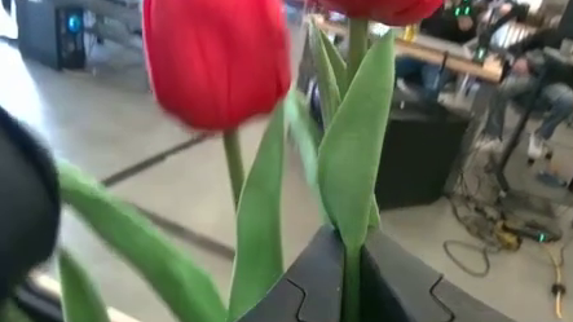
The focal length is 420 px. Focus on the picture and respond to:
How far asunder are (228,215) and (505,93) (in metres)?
2.103

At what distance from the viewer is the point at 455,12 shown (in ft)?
9.506

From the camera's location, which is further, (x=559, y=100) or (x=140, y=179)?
(x=559, y=100)

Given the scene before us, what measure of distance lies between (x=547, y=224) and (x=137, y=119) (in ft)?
8.724

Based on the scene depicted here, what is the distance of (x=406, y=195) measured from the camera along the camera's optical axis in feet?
7.667

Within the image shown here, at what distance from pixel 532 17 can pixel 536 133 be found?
3.094 feet

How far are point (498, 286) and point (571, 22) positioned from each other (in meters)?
1.608

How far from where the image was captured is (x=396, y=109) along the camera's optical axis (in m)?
2.129

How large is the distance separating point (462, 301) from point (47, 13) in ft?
12.062

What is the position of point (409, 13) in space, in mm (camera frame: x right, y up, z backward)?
(27, 32, -92)

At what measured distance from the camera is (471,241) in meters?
2.190

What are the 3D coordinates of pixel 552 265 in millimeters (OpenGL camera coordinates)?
(1409, -553, -2101)

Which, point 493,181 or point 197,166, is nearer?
point 197,166

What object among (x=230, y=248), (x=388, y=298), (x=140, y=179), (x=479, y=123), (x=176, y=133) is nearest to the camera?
(x=388, y=298)

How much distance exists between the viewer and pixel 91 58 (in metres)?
3.518

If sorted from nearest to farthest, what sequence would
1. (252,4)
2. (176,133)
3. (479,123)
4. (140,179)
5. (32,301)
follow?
1. (252,4)
2. (32,301)
3. (140,179)
4. (479,123)
5. (176,133)

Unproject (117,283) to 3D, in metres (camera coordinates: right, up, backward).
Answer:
(-0.601, -0.439, -1.525)

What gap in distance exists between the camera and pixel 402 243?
205.4 centimetres

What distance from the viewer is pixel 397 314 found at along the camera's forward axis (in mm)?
68

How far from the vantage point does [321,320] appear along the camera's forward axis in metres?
0.060

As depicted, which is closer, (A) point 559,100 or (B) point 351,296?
(B) point 351,296

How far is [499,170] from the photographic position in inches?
108.90

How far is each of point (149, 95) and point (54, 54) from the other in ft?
2.455
